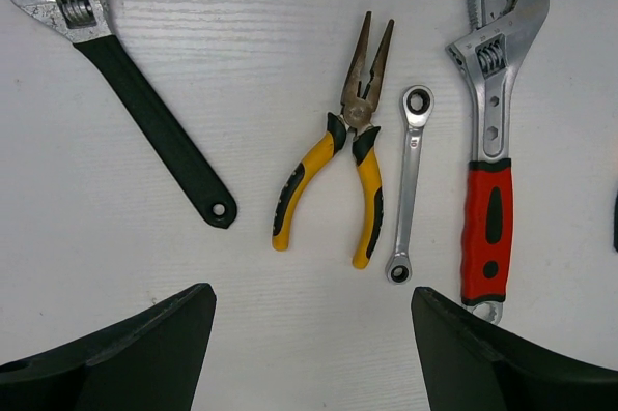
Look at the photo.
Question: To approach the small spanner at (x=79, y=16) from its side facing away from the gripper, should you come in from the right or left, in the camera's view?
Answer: Left.

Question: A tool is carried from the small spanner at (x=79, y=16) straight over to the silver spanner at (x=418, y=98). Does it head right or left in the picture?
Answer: Right.

